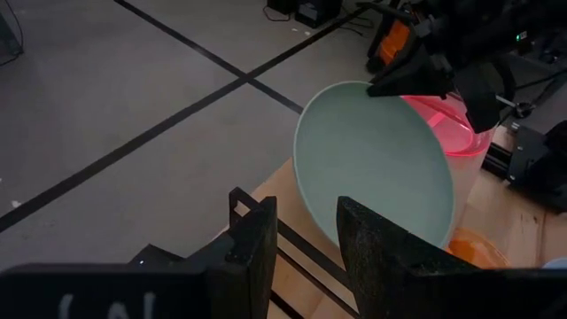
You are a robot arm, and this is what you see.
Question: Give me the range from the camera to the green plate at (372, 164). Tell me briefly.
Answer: 0.34 meters, roughly.

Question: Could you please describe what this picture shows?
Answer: A black robotic gripper is holding a pale green plate above a dish rack on a wooden table, with pink and orange items nearby and another dark robot arm at the upper right.

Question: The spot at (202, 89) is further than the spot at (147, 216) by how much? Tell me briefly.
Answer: Looks like 0.64 meters.

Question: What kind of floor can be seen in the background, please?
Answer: A grey floor with black lines.

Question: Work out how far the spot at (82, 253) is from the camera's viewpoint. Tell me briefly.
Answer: About 1.21 meters.

